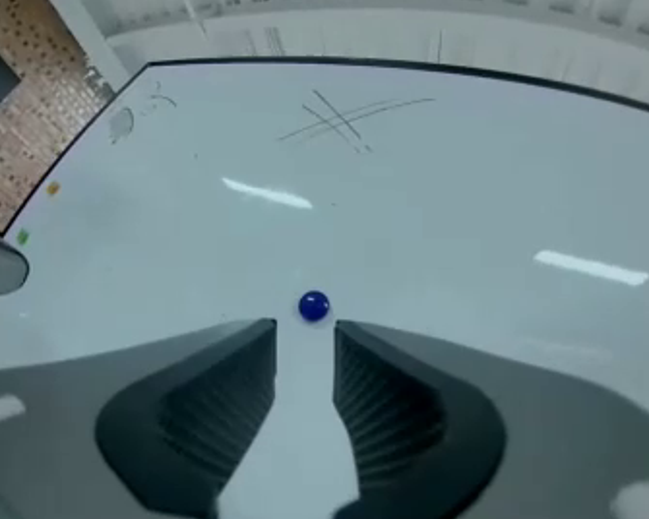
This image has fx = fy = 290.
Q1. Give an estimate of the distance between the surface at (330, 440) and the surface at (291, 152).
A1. Around 13.0 in.

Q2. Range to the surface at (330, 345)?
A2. Around 11.0 in.

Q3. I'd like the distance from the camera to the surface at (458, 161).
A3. Around 12.7 in.

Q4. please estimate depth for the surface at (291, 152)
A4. Around 14.8 in.

